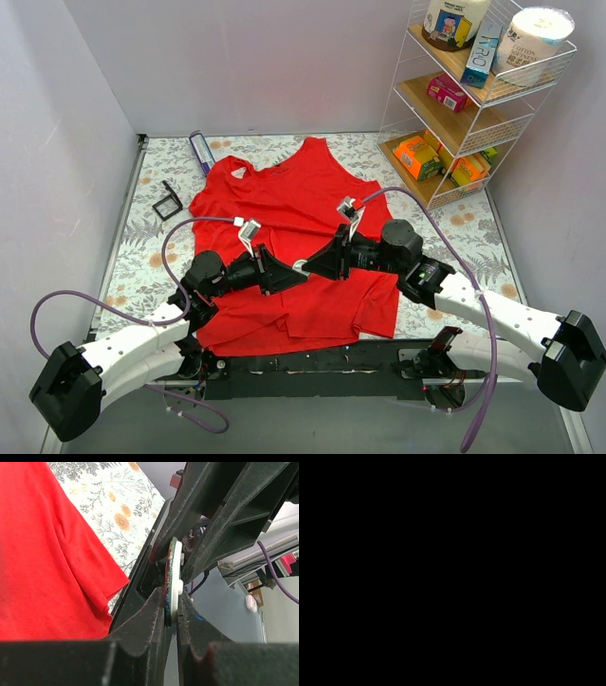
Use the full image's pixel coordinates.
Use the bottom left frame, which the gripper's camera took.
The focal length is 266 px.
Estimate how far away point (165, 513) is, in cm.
68.3
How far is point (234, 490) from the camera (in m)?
0.133
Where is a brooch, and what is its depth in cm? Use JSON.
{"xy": [173, 570], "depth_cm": 11.3}
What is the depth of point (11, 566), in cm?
29.2
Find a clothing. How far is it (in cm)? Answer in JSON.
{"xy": [17, 533], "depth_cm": 31.4}
